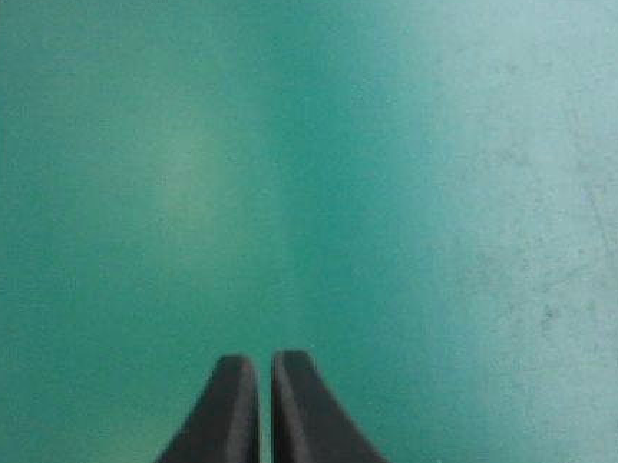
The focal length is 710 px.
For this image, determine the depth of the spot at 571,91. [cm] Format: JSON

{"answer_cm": 37.4}

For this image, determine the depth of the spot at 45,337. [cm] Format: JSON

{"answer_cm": 40.3}

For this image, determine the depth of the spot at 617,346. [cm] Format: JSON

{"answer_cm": 33.2}

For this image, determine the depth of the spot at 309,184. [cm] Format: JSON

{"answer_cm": 39.3}

